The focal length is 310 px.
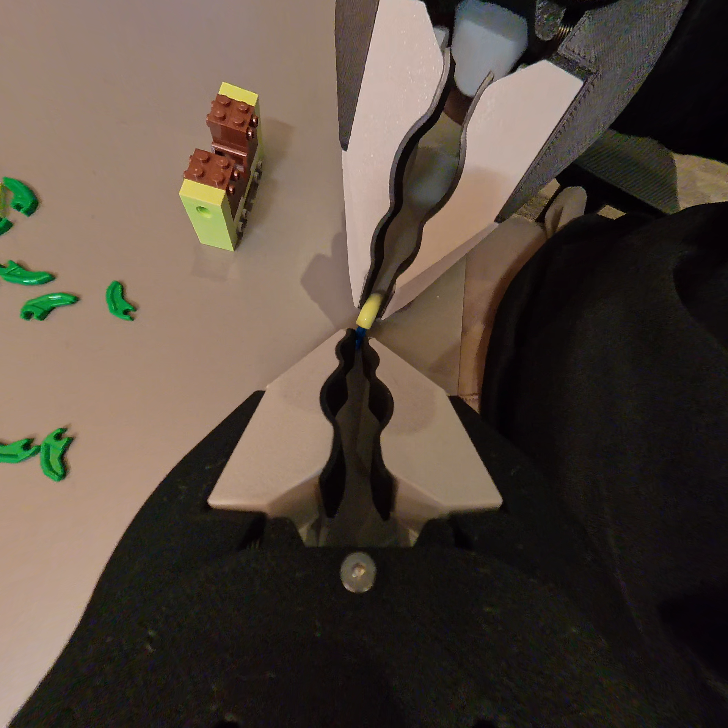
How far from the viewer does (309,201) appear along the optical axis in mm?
172

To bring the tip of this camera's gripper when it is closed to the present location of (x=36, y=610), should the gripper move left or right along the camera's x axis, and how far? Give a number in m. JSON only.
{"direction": "left", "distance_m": 0.113}

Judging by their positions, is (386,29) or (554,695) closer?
(554,695)

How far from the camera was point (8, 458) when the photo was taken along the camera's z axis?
0.367 feet

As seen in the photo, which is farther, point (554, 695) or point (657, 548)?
point (657, 548)

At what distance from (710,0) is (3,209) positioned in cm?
33.5

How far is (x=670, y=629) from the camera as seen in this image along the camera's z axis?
0.11 meters

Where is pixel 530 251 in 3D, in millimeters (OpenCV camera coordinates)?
(130, -88, 240)

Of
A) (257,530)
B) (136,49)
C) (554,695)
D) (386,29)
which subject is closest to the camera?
(554,695)

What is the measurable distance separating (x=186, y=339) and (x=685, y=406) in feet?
0.67

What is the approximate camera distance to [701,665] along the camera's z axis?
0.10 metres

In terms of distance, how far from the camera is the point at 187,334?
140 mm

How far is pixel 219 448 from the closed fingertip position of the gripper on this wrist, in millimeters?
92

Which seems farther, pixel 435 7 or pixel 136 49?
pixel 136 49

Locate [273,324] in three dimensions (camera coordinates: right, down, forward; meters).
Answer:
(-0.045, -0.019, 0.150)

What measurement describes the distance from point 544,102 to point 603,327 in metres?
0.09

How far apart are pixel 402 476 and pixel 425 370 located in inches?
3.94

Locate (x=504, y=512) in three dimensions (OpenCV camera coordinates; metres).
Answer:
(0.029, 0.031, 0.063)

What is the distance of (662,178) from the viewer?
0.30m

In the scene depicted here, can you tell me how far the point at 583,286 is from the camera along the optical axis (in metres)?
0.15

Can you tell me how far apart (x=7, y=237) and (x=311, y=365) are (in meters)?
0.15

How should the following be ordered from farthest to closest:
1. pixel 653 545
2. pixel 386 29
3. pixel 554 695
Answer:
pixel 653 545 > pixel 386 29 > pixel 554 695

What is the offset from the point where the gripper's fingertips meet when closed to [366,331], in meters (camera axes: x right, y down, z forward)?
(0.001, -0.003, 0.009)

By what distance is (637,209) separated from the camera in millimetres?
294

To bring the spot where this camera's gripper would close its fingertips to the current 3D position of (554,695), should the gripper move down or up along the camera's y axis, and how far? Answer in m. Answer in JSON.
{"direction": "down", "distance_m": 0.056}

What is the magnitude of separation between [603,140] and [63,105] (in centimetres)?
40.0

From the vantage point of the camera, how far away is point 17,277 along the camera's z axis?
0.13 m
